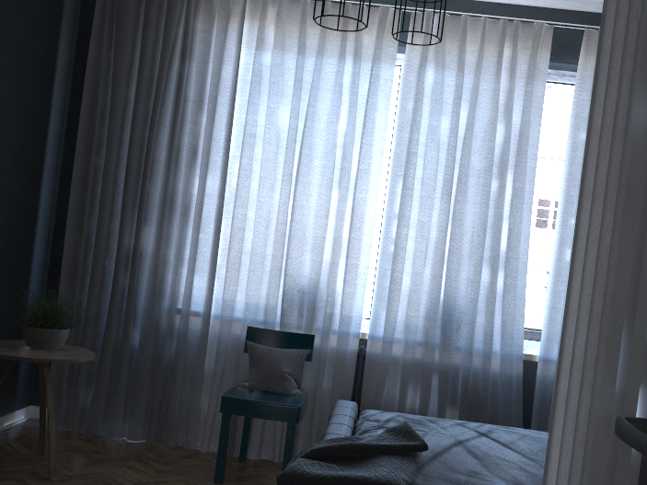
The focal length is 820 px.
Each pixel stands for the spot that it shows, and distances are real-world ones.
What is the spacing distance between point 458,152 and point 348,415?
6.20 ft

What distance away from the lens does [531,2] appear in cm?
502

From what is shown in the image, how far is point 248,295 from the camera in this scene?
487 centimetres

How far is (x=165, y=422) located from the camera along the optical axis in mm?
4919

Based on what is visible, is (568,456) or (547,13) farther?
(547,13)

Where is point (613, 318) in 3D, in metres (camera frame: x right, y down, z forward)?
(0.42, 0.11, 1.18)

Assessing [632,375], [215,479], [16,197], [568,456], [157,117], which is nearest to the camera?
[632,375]

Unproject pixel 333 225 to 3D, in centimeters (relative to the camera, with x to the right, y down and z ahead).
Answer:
(6, -10, 487)

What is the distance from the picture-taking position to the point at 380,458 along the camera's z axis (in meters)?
2.59

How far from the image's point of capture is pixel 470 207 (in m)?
4.82

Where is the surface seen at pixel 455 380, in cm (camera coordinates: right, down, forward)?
(78, 81, 479)

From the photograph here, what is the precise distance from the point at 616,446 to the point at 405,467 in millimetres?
1448

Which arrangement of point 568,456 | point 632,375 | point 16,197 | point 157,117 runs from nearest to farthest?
point 632,375 → point 568,456 → point 16,197 → point 157,117

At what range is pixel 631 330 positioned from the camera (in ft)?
3.74

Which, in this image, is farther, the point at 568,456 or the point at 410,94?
the point at 410,94

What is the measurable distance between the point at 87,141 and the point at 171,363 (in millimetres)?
1450

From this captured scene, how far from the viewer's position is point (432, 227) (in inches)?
191

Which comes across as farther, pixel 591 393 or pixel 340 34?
pixel 340 34

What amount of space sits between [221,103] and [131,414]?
6.46ft

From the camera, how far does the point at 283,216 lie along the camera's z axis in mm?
4863

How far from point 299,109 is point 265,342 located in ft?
4.60

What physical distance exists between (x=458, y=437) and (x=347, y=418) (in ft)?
1.95

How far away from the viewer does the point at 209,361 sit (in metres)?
4.92
